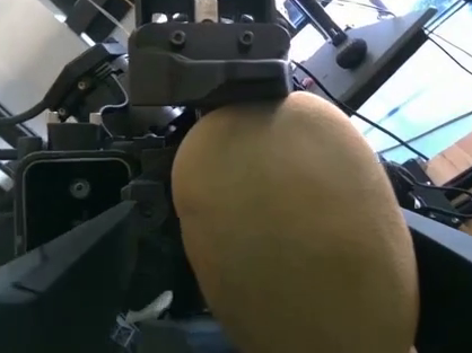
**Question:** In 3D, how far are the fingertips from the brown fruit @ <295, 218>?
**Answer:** About 3.6 cm from the brown fruit @ <295, 218>.

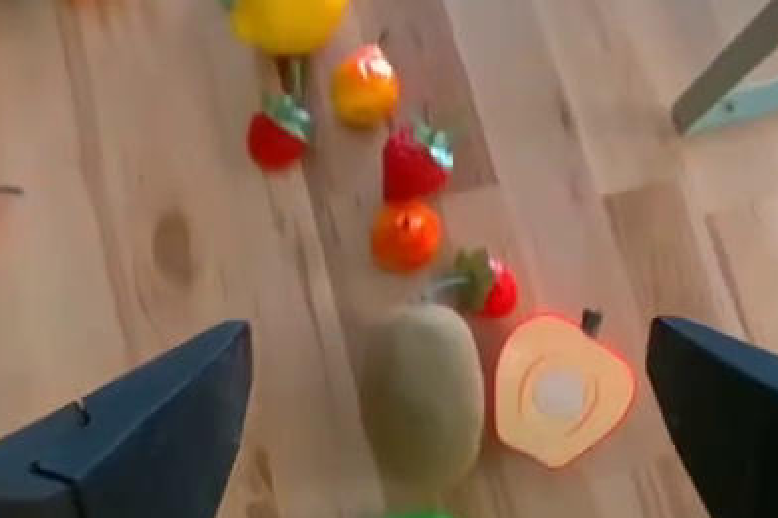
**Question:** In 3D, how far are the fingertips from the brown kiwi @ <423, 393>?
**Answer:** About 13.5 cm from the brown kiwi @ <423, 393>.

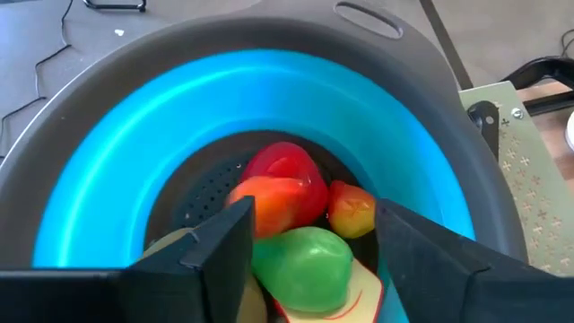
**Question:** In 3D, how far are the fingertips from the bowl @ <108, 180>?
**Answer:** About 9.4 cm from the bowl @ <108, 180>.

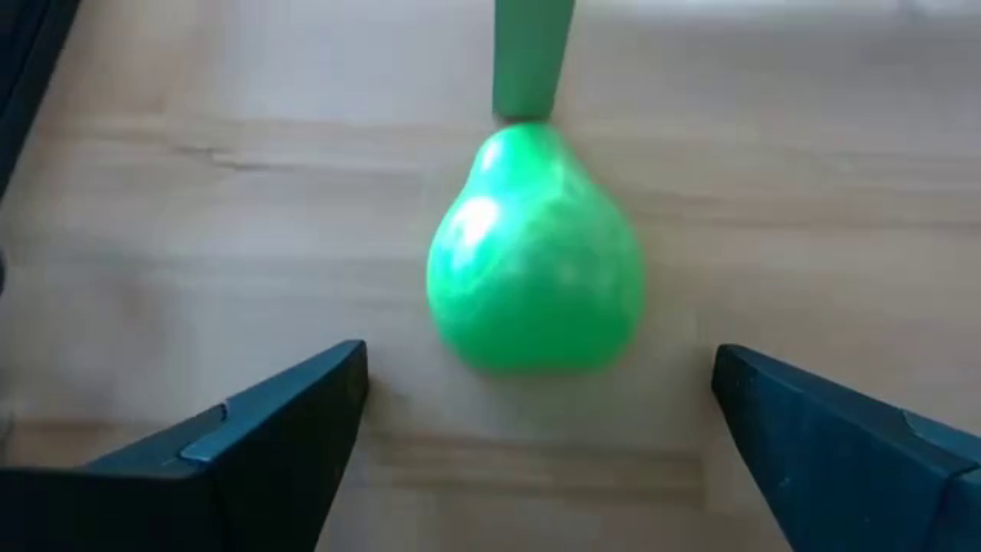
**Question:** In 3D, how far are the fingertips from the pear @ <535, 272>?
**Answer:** About 2.7 cm from the pear @ <535, 272>.

